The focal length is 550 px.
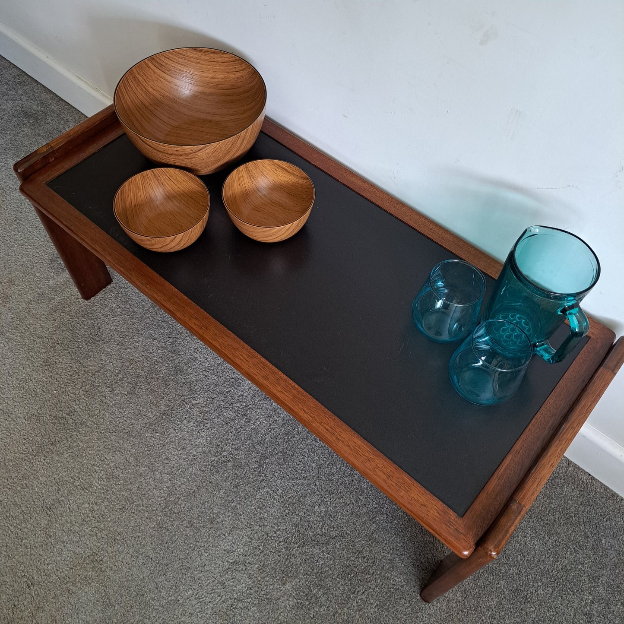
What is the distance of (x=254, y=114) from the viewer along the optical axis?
3.34 ft

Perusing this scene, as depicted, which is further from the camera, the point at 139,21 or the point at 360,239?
the point at 139,21

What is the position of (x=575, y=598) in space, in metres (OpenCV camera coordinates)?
(0.51, 0.56, 1.06)

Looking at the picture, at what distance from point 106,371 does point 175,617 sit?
54 cm

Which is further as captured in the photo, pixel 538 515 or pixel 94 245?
pixel 538 515

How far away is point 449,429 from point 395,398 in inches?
3.4

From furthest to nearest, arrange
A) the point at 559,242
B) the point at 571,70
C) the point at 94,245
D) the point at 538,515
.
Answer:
1. the point at 538,515
2. the point at 94,245
3. the point at 559,242
4. the point at 571,70

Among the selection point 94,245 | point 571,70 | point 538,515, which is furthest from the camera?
point 538,515

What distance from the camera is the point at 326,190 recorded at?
1.02 m

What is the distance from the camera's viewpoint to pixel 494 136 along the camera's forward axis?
31.5 inches

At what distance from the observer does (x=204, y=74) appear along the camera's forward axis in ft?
3.46

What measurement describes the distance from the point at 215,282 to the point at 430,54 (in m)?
0.48

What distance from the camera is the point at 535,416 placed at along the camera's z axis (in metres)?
0.80

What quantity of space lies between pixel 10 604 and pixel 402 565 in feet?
2.44

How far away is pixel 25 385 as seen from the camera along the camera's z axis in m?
1.24

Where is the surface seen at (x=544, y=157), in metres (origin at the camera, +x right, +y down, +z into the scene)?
(0.33, -0.22, 0.77)

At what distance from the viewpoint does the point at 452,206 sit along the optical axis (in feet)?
3.11

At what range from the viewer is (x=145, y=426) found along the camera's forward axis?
3.94 feet

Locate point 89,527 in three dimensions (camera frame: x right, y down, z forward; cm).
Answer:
(-44, 43, 109)

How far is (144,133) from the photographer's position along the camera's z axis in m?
1.02

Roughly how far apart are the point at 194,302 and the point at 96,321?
558 millimetres

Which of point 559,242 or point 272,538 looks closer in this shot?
point 559,242

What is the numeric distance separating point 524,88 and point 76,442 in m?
1.08
